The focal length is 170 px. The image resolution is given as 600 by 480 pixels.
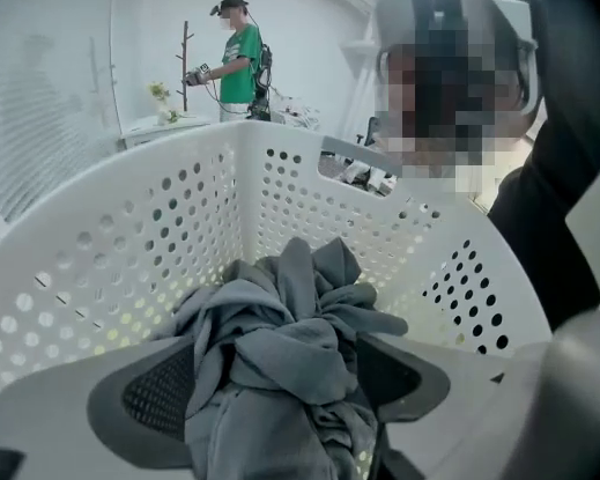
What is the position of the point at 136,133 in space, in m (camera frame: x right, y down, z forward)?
(-0.935, -0.655, 0.688)

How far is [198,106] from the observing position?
1586mm

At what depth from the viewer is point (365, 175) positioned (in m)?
2.131

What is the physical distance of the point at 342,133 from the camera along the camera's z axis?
2931 mm

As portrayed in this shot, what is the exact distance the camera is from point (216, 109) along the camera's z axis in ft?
5.657

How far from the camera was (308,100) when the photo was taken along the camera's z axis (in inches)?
90.10

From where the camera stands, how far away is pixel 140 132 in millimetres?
697

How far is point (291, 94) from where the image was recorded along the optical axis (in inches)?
83.51

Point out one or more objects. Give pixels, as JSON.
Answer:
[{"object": "white basket", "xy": [141, 256]}, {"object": "grey clothes", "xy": [256, 445]}]

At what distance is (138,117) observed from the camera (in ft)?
3.281
